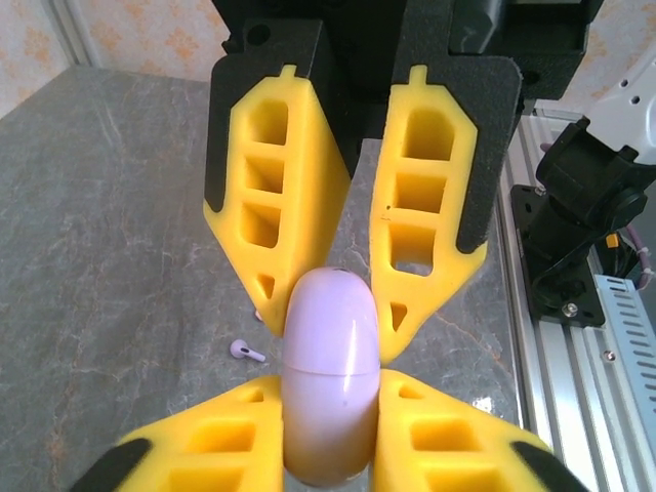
distance from camera to pixel <403, 376>: 0.083 m
camera range to pixel <545, 428>: 0.330 m
Euclidean distance pixel <545, 428> to pixel <392, 441>: 0.341 m
pixel <193, 160> camera distance: 0.538 m
camera depth of pixel <431, 86>: 0.083 m
